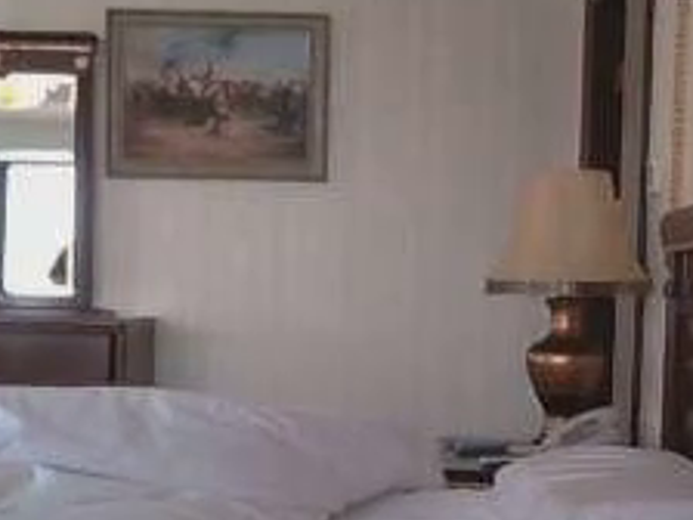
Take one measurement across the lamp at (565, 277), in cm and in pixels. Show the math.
Physical size ~ 55.4 cm
Edges: (529, 185), (608, 386)
Apparent size = sqrt((608 - 529)**2 + (386 - 185)**2) = 216 px
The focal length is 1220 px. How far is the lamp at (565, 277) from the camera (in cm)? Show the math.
Depth = focal length * physical size / apparent size = 1220 * 55.4 / 216 = 312.9 cm
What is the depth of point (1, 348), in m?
3.877
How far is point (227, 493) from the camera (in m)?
1.747
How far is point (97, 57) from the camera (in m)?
4.271
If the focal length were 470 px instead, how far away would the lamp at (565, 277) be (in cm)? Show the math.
Depth = focal length * physical size / apparent size = 470 * 55.4 / 216 = 120.5 cm
